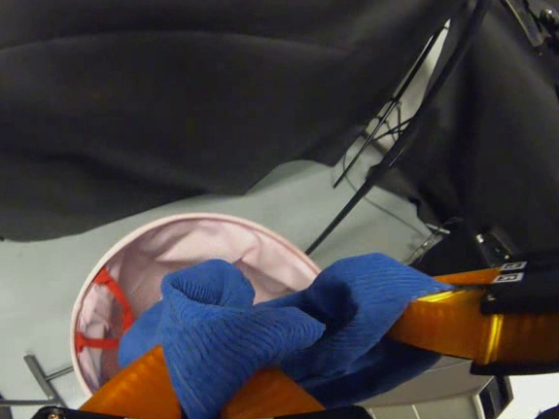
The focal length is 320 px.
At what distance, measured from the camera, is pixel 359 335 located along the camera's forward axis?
14.7 centimetres

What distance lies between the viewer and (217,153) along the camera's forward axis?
0.74 metres

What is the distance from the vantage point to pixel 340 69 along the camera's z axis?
67.3 centimetres

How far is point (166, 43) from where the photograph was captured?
44.2 centimetres

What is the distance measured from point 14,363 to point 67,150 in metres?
0.67

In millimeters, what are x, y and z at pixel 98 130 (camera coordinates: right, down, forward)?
(-349, -182, 519)

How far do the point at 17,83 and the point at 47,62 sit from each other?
6.6 cm

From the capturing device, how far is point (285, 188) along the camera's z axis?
1.09 meters

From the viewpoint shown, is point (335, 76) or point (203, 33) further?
point (335, 76)

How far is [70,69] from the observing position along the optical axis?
0.38 m

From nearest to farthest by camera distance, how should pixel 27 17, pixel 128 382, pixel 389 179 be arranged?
pixel 128 382, pixel 27 17, pixel 389 179

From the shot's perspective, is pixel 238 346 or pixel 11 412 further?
pixel 11 412

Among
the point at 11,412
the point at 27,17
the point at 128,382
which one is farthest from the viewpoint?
the point at 11,412

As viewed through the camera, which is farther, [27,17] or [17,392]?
[17,392]

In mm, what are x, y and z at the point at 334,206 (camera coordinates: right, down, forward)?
(206, -12, 1134)

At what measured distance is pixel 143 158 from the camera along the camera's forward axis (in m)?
0.66

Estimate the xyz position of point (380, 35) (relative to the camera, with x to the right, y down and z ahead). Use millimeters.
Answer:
(262, -440, 586)

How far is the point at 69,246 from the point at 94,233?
90 millimetres

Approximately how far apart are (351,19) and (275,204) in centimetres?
68.8

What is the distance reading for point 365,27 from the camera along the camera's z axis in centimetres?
54.7

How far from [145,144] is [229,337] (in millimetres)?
622

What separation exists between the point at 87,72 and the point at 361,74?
63.8cm

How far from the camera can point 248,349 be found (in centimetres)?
11.0
